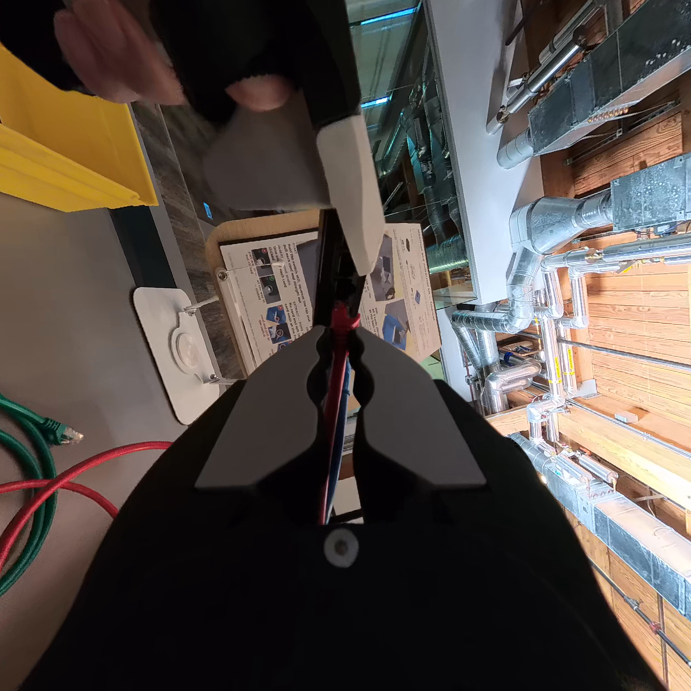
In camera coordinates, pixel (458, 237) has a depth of 3779 mm.
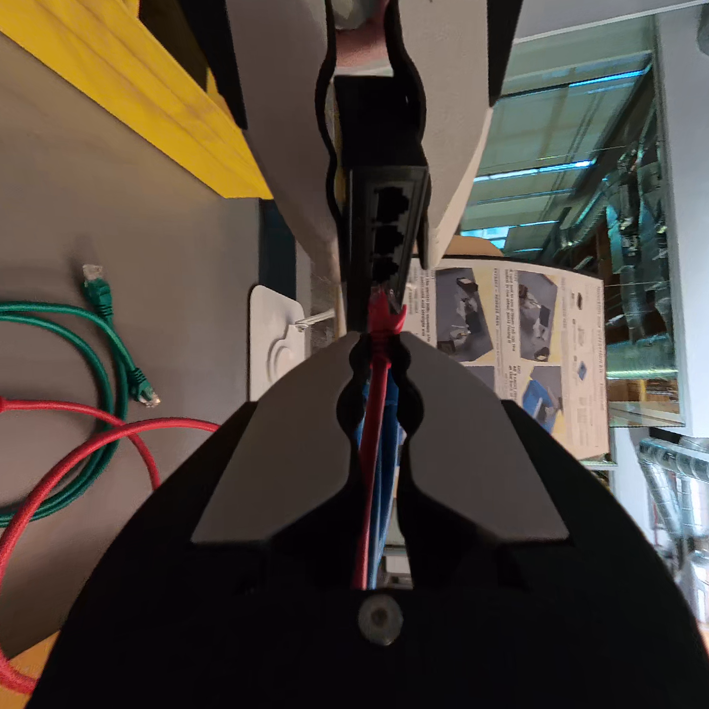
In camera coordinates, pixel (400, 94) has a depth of 123 mm.
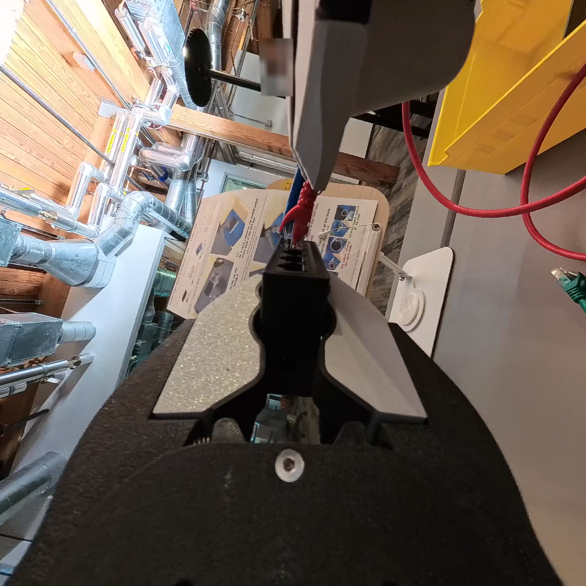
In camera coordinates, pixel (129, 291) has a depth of 2638 mm.
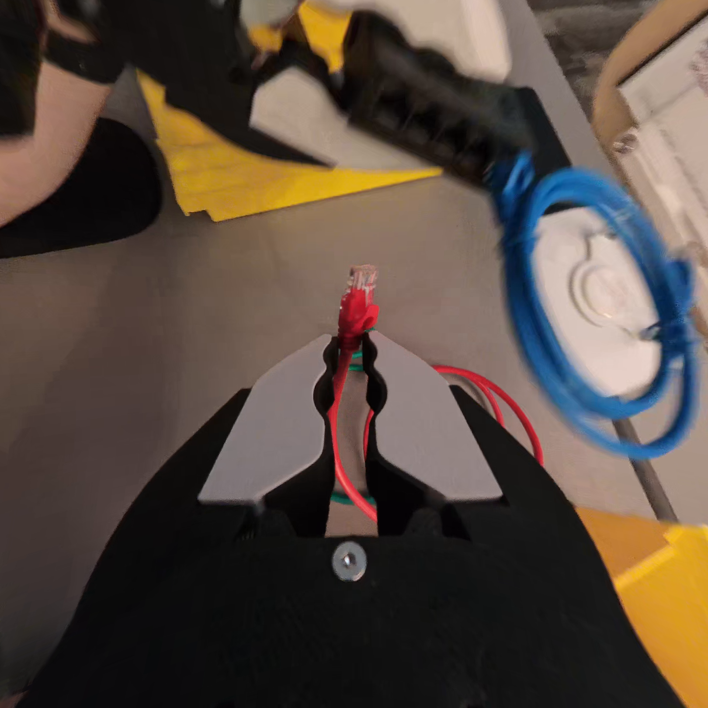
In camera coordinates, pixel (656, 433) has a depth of 343 mm.
